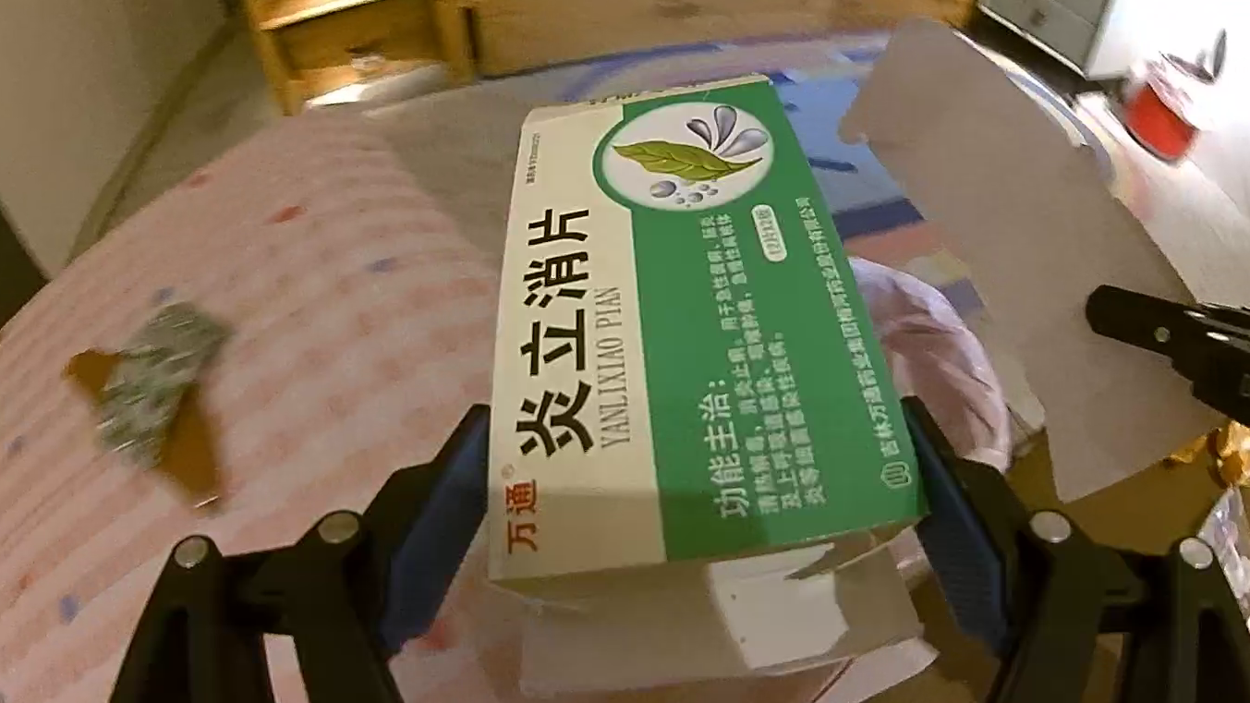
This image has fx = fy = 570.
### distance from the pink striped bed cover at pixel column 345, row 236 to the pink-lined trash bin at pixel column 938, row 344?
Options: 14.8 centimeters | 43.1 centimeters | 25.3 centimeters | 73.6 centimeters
43.1 centimeters

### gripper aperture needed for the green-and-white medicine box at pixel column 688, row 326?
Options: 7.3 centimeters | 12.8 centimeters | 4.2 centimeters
7.3 centimeters

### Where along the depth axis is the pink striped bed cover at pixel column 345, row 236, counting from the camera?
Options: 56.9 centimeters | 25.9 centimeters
25.9 centimeters

